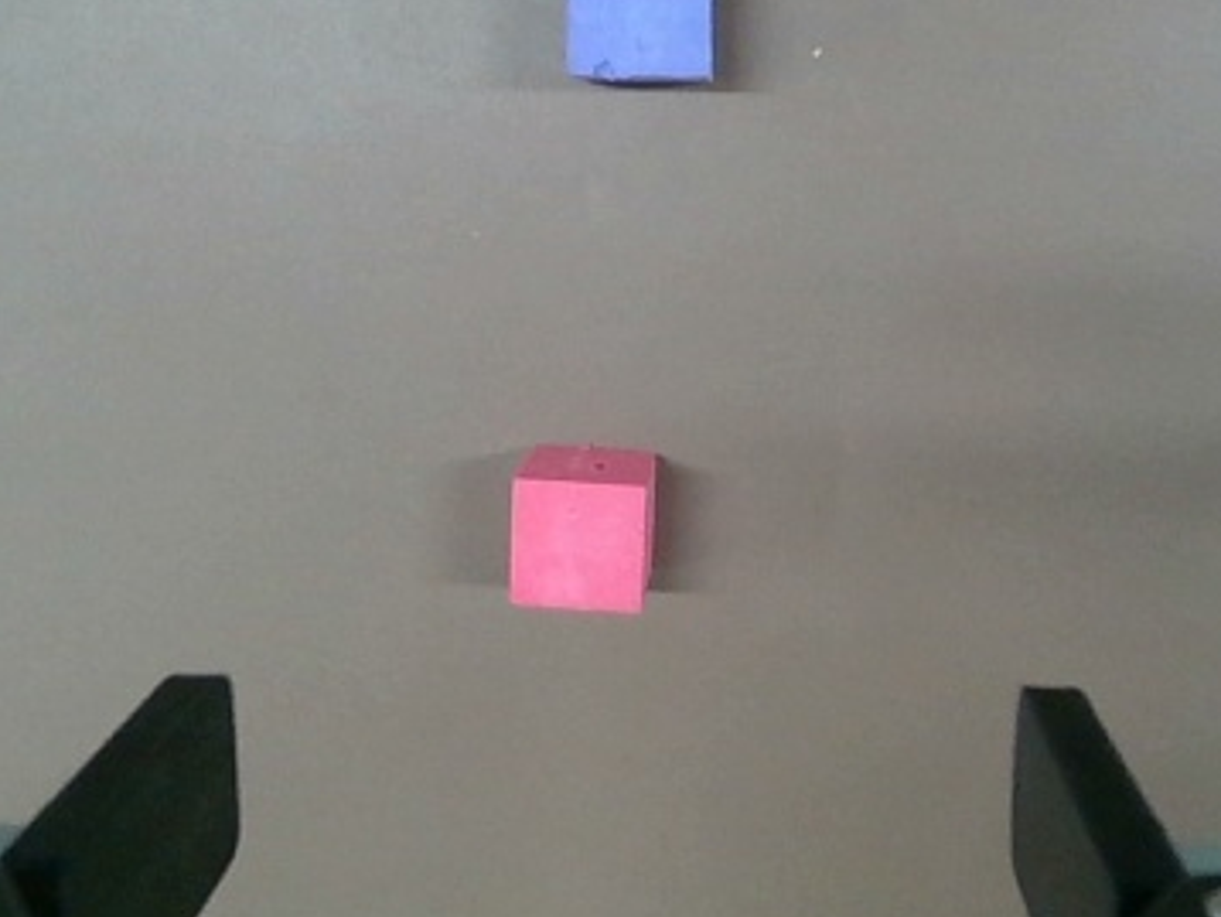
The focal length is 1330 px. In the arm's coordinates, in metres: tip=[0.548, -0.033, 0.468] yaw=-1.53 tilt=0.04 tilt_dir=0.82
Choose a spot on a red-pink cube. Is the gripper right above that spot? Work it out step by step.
Red-pink cube: at (588, 533)
Where the gripper would land: (716, 331)
Gap right in the picture: about -0.057 m
Gap up in the picture: about -0.083 m
Picture right, in the arm's axes = (cos(yaw), sin(yaw)) = (cos(-1.53), sin(-1.53)) = (0.041, -0.999)
Picture up, in the arm's axes = (-sin(yaw), cos(yaw)) = (0.999, 0.041)
Move = gap right * picture right + gap up * picture up = -0.057 * (0.041, -0.999) + (-0.083) * (0.999, 0.041) = (-0.085, 0.054) m
New position = tip + move = (0.548, -0.033) + (-0.085, 0.054) = (0.463, 0.021) m
Length of the move = sqrt((-0.085)^2 + 0.054^2) = 0.101 m
Lined up (within 0.02 m)? 0.101 >= 0.02, so no
